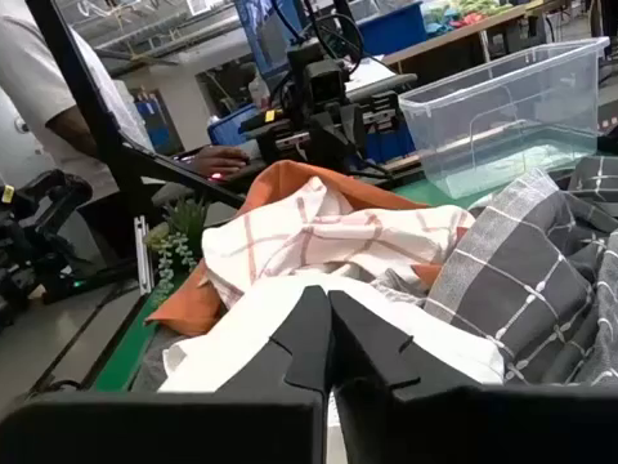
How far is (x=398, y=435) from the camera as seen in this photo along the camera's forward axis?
57 millimetres

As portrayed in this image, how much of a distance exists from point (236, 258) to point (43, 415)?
1.192 feet

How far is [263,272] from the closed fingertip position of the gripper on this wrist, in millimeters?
266

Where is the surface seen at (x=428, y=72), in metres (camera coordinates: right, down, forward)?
(0.733, -0.983, 2.604)

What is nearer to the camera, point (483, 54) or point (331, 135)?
point (331, 135)

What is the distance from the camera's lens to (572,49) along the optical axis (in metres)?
0.575

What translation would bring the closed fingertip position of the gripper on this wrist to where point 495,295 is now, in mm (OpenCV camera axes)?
(105, 19, 141)

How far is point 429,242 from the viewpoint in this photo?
33.7 cm

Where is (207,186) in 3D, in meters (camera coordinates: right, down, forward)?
(-0.183, -0.083, 0.742)

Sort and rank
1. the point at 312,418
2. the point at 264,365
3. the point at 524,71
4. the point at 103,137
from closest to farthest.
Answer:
1. the point at 312,418
2. the point at 264,365
3. the point at 524,71
4. the point at 103,137

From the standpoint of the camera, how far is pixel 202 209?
71.5cm

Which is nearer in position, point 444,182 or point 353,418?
point 353,418

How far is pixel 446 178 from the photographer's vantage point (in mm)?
610

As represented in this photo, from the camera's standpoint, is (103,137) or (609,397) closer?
(609,397)

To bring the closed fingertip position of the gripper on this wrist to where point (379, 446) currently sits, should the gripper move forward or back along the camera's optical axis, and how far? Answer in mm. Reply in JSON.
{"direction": "back", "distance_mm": 45}

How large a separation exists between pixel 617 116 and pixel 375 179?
329.3 centimetres

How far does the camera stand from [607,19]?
4.259 m

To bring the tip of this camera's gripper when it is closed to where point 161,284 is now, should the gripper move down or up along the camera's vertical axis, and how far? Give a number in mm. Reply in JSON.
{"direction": "down", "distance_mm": 64}

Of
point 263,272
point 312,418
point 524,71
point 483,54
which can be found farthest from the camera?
point 483,54

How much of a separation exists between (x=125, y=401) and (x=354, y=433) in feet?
0.184

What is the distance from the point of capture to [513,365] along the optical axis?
0.773 feet

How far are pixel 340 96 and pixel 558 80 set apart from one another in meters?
0.279

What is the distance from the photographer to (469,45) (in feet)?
8.332

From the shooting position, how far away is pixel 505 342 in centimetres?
23.7

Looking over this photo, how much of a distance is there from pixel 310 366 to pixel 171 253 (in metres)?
0.654

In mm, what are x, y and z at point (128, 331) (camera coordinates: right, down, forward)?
(-262, 145, 586)

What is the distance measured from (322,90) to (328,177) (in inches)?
7.08
